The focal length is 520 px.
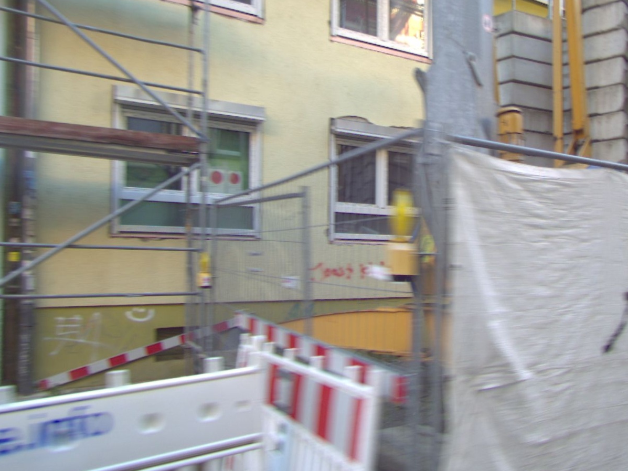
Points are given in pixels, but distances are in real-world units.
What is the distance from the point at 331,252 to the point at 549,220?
16.6ft

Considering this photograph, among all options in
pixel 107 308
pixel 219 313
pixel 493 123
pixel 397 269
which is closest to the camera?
pixel 397 269

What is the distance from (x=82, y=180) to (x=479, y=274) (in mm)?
5070

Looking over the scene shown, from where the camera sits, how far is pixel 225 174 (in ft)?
22.2

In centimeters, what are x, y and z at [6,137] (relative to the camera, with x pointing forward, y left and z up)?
(534, 301, 92)

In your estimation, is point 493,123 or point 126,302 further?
point 126,302

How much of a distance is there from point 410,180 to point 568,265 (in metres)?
0.93

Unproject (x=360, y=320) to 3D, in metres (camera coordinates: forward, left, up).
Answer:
(5.44, -0.50, -0.87)

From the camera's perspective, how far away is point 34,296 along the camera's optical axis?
18.7 feet

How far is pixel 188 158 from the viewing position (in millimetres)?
6018

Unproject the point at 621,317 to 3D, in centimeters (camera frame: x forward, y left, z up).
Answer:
(241, -150, -38)

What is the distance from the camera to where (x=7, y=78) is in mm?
5684

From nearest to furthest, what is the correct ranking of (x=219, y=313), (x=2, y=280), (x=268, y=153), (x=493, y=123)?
(x=493, y=123) → (x=2, y=280) → (x=219, y=313) → (x=268, y=153)

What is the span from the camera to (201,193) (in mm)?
5697

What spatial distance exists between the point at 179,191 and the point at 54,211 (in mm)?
1333

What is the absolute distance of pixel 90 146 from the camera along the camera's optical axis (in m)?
5.72

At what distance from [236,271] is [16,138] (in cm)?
270

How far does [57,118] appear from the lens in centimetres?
493

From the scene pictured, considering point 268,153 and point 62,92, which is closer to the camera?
point 62,92

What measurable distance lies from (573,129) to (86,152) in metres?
5.28

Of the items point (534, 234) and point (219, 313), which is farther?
point (219, 313)

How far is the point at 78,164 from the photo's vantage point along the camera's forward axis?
5.92 m

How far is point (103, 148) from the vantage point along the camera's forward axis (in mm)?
5716
